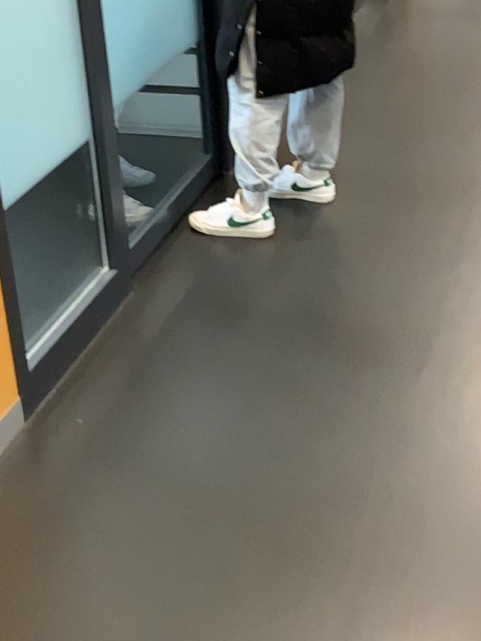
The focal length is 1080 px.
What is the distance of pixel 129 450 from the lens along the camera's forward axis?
2491 mm

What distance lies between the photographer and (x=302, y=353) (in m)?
2.80

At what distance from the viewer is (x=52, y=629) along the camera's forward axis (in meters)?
2.04

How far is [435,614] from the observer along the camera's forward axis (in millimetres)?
2019

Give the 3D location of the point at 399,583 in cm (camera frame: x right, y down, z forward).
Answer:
(30, 49, 209)

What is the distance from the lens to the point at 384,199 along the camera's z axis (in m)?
3.58

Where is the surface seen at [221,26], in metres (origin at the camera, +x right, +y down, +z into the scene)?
(-0.06, -0.92, 3.33)

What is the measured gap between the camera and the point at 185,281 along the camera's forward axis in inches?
125

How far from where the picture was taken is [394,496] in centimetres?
230

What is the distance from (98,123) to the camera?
2.78 m

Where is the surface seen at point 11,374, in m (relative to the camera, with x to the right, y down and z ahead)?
(-0.53, 0.12, 2.56)

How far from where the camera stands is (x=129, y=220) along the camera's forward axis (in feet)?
11.1
